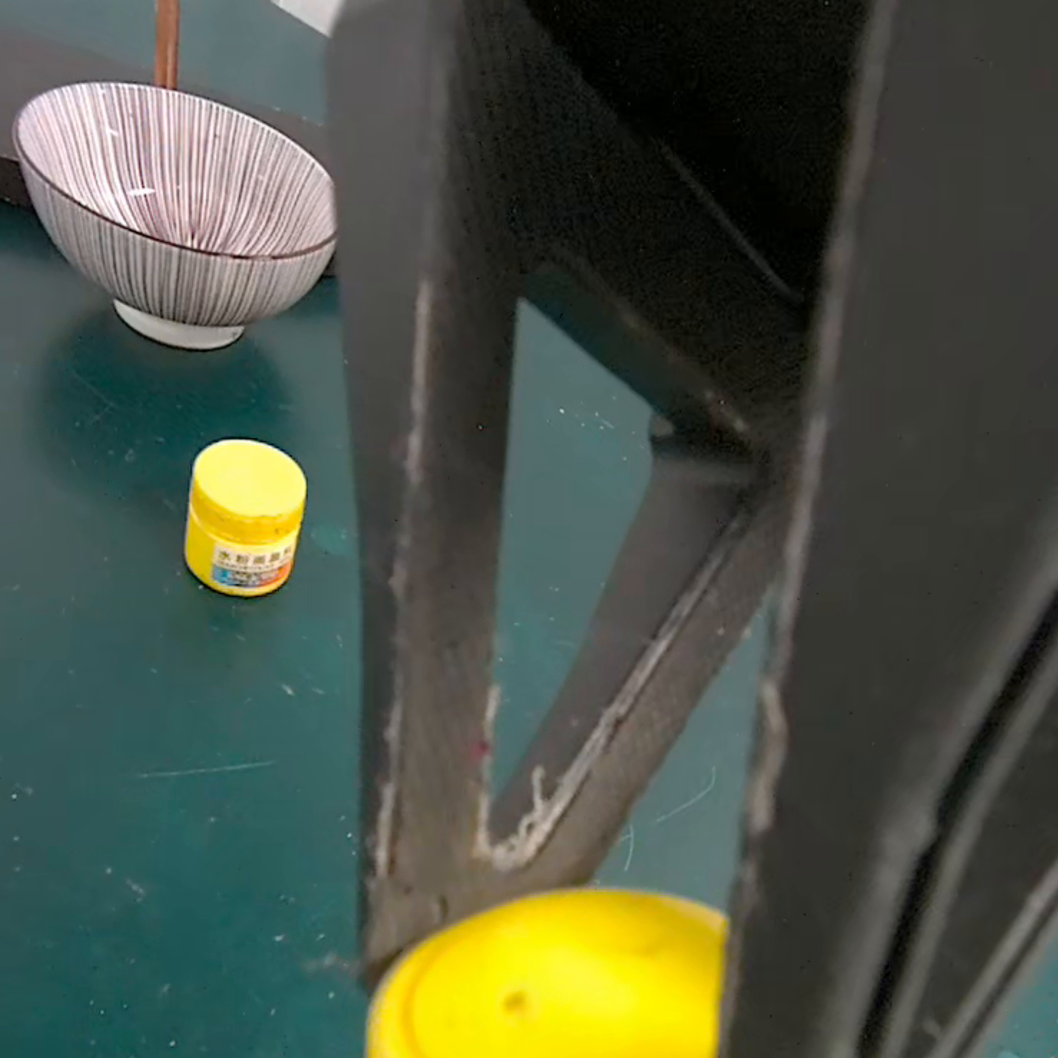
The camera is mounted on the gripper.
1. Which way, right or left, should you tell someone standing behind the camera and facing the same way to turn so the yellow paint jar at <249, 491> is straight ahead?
left
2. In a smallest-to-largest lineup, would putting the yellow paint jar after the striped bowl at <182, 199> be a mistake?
yes
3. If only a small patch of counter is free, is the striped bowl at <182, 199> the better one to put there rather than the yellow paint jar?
no
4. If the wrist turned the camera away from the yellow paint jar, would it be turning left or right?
right
